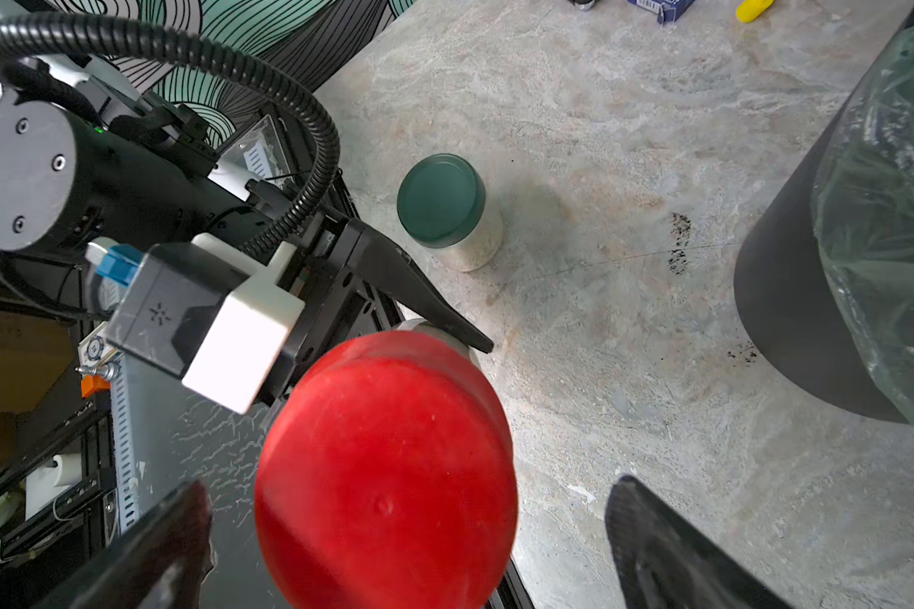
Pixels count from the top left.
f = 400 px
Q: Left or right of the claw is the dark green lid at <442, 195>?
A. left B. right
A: B
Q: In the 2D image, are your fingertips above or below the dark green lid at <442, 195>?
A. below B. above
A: A
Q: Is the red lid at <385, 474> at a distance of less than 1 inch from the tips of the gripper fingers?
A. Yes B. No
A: A
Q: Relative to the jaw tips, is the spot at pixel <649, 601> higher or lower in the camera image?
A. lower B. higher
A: A
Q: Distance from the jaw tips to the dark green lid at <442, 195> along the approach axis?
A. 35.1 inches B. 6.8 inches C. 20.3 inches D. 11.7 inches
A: D
